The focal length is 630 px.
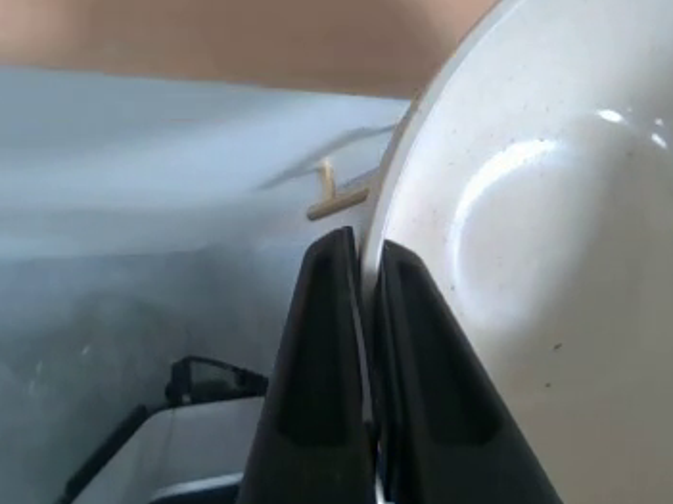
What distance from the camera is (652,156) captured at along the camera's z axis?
17.4cm

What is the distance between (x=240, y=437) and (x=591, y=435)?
2.024 feet

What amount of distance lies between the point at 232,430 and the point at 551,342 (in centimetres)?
62.3

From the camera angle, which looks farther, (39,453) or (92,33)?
(39,453)

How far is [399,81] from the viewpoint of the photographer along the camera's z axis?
8.18 inches

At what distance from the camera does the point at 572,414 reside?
6.81 inches

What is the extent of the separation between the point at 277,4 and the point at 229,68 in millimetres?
27

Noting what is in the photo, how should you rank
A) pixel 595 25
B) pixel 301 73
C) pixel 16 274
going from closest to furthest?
pixel 595 25 < pixel 301 73 < pixel 16 274

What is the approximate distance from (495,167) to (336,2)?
76mm

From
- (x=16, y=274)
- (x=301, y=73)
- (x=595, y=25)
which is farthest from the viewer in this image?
(x=16, y=274)

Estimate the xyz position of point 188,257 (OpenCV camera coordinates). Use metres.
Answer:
(-0.225, 0.009, 0.937)

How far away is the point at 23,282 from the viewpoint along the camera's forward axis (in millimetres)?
833

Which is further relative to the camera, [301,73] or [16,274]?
[16,274]

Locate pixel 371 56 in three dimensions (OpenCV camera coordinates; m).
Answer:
(0.010, -0.061, 0.201)

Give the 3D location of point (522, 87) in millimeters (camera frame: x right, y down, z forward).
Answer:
(44, -39, 151)

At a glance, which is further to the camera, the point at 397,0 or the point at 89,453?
the point at 89,453

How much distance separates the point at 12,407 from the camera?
0.823m

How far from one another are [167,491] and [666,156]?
2.101 feet

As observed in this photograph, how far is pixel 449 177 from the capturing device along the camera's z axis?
0.512ft

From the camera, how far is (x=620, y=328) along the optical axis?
0.178m

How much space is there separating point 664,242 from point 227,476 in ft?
2.028

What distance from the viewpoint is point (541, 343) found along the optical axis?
0.581 ft

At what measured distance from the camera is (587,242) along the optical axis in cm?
17.7
